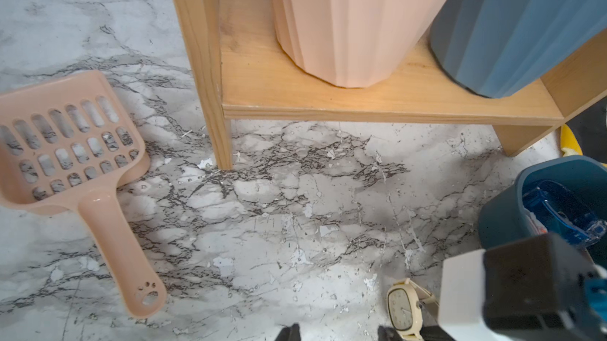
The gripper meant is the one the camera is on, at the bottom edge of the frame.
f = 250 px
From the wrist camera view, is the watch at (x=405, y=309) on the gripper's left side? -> no
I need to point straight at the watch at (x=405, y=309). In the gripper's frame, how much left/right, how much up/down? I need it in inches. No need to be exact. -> Go 2 inches right and 3 inches down.
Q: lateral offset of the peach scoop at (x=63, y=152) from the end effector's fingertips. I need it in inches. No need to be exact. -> From here, 8 inches left.
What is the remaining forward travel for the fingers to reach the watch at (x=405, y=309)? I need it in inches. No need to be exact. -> 3 inches ahead.
